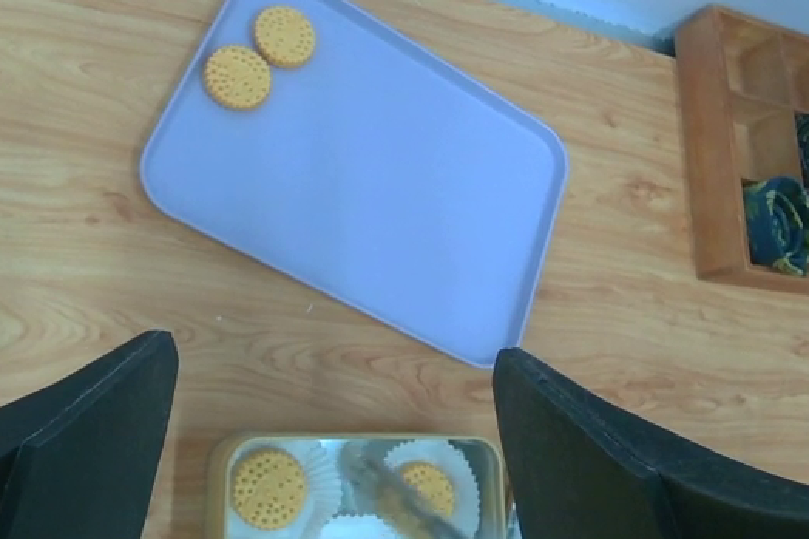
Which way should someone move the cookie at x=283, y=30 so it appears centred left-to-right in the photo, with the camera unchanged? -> right
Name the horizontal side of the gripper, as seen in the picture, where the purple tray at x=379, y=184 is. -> right
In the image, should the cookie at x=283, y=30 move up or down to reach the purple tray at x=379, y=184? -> down
